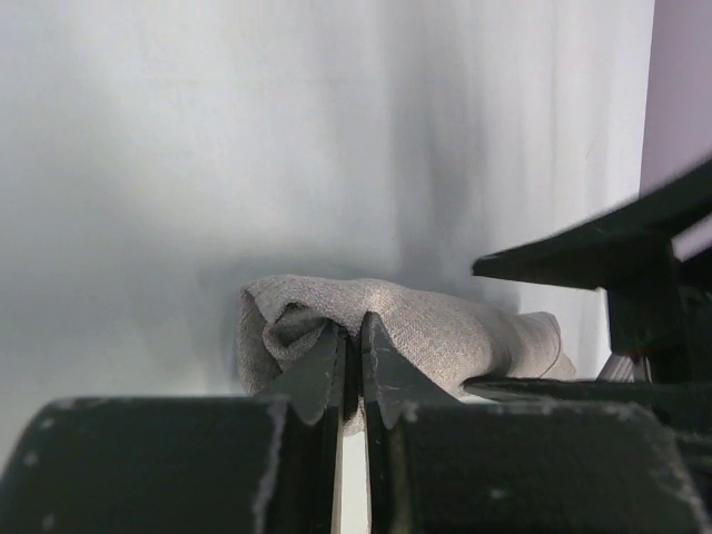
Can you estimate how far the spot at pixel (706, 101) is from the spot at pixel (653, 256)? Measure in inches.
22 inches
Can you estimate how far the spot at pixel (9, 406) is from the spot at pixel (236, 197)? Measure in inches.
3 inches
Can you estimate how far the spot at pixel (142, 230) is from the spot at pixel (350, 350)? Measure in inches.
3 inches
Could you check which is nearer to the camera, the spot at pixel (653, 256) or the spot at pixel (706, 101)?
The spot at pixel (653, 256)
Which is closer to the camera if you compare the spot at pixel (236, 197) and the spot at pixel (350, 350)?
The spot at pixel (350, 350)
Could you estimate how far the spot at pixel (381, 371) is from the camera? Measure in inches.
4 inches
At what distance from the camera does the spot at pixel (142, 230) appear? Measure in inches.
5 inches
